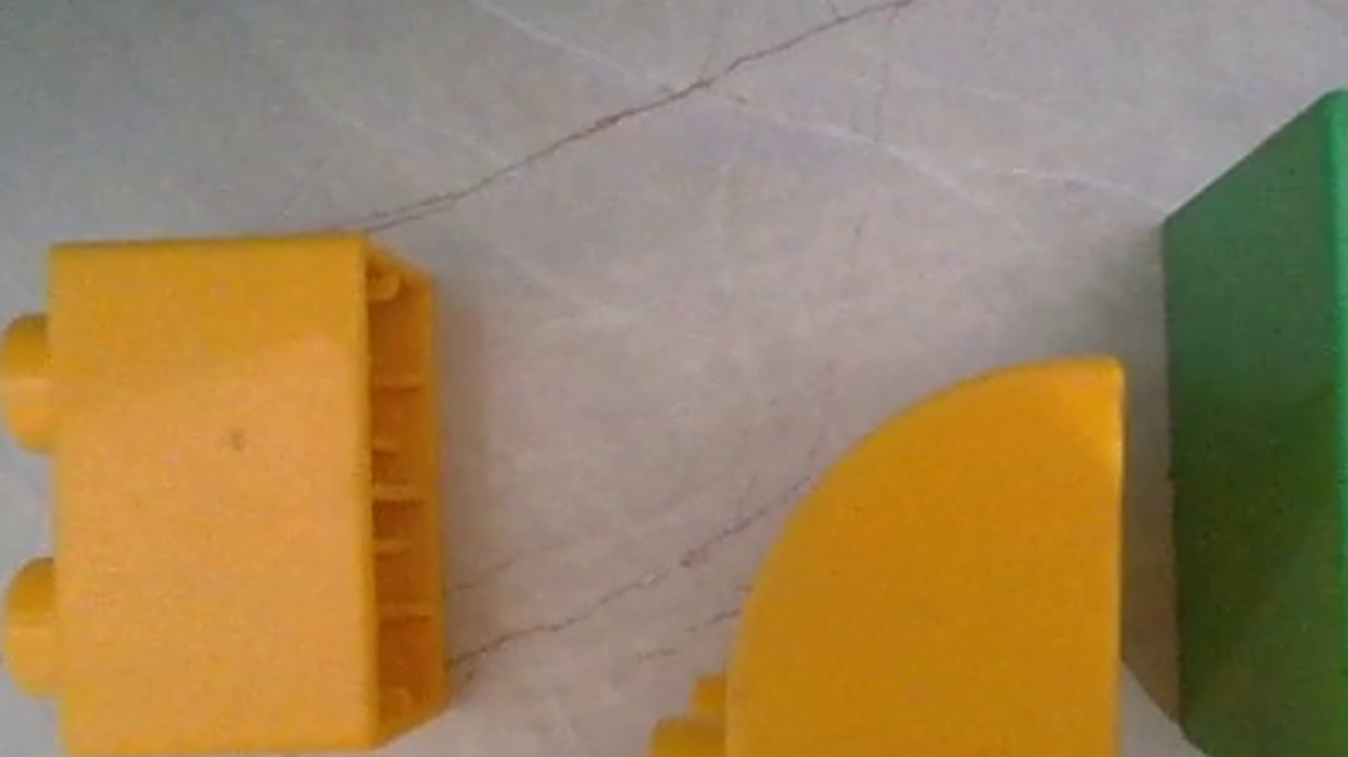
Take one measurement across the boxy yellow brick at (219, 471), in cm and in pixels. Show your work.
Actual size ≈ 3.1 cm
Edge pixels: (211, 241), (231, 754)
Size in the image = √((231 − 211)² + (754 − 241)²) = 513 px
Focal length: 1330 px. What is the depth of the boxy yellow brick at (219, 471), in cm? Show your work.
Depth = focal length × actual size ÷ size in the image = 1330 × 3.1 ÷ 513 = 8.0 cm
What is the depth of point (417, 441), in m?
0.09
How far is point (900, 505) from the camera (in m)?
0.06
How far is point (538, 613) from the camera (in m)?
0.10
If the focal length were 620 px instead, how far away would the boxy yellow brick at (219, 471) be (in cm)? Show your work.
Depth = focal length × actual size ÷ size in the image = 620 × 3.1 ÷ 513 = 3.7 cm
